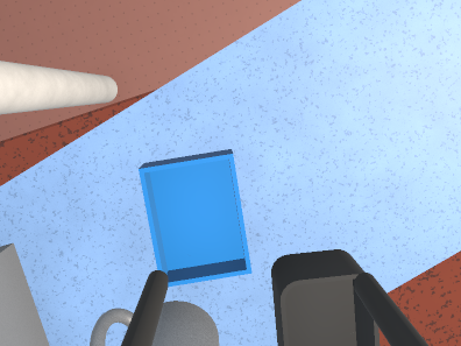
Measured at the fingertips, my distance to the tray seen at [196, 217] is 15.4 centimeters.
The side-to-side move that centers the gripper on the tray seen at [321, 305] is 6.9 centimeters to the right.
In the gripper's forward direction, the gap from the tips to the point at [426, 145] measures 15.6 centimeters.
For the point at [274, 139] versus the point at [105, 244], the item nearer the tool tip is the point at [274, 139].
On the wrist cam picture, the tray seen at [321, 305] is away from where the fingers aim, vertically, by 10.4 centimeters down.
